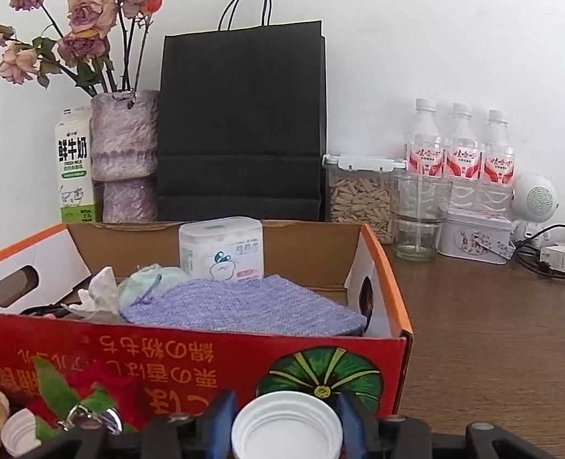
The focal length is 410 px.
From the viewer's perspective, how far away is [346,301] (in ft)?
1.223

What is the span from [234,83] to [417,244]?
343 millimetres

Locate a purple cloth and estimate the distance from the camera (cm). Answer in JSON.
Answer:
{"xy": [243, 305], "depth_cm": 27.2}

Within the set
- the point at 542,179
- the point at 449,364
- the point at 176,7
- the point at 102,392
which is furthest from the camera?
the point at 176,7

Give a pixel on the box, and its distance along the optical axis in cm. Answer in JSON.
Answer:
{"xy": [199, 363], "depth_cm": 17.5}

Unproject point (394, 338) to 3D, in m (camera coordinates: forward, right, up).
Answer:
(0.166, 0.048, -0.046)

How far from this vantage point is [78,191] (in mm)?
666

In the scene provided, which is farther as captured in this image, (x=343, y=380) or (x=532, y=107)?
(x=532, y=107)

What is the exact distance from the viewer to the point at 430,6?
58.0cm

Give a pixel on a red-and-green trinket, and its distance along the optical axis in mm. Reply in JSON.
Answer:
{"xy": [85, 395], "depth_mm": 157}

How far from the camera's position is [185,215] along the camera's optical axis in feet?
2.019

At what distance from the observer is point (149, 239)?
0.405m

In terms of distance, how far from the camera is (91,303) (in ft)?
0.878

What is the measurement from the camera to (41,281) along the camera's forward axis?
13.51 inches

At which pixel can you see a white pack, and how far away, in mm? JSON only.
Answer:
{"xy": [221, 248], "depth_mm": 298}

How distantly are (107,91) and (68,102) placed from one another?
8.45 inches

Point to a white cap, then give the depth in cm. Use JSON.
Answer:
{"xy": [287, 442], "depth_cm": 10.9}

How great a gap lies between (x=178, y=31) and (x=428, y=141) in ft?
1.551

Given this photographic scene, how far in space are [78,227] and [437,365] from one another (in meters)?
0.382

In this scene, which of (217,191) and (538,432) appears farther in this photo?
(217,191)

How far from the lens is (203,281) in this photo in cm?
27.7

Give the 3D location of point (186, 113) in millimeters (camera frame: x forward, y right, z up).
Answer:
(589, -143, 179)

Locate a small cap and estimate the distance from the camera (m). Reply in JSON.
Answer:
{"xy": [19, 431], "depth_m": 0.167}
